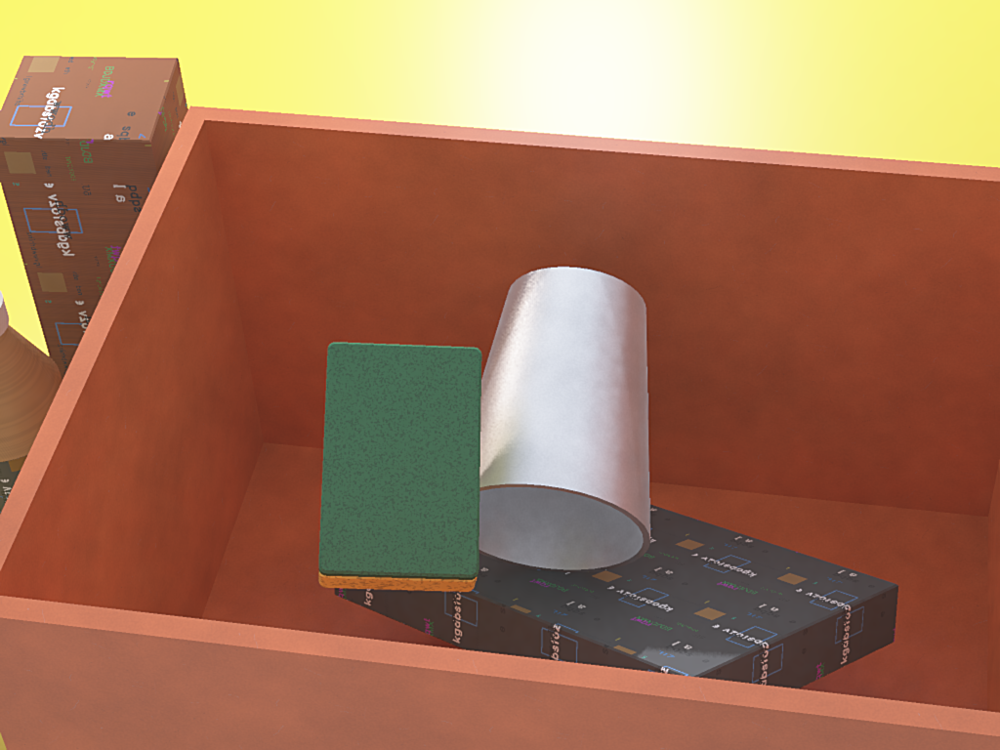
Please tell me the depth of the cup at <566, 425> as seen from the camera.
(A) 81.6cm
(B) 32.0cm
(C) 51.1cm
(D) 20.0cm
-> A
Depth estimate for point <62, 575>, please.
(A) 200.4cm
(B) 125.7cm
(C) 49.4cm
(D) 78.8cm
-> D
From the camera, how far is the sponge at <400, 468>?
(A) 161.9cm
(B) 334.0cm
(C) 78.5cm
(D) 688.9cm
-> C
